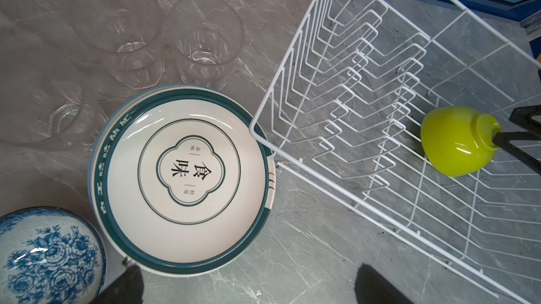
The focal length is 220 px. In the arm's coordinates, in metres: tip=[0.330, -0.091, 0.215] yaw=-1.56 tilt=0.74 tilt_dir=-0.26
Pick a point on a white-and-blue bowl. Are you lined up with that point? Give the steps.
White-and-blue bowl: pixel (22, 276)
Going straight down, the gripper lands at: (214, 237)
Error right in the image ~ -0.191 m
Error up in the image ~ -0.033 m
Image right, in the arm's axes = (cos(yaw), sin(yaw)) = (cos(-1.56), sin(-1.56)) = (0.011, -1.000)
Image up, in the arm's axes = (-sin(yaw), cos(yaw)) = (1.000, 0.011)
Move = error right * image right + error up * image up = -0.191 * (0.011, -1.000) + (-0.033) * (1.000, 0.011) = (-0.035, 0.191) m
New position = tip + move = (0.330, -0.091) + (-0.035, 0.191) = (0.295, 0.100) m
Length of the move = sqrt((-0.035)**2 + 0.191**2) = 0.194 m
Lined up (within 0.02 m)? 0.194 >= 0.02, so no
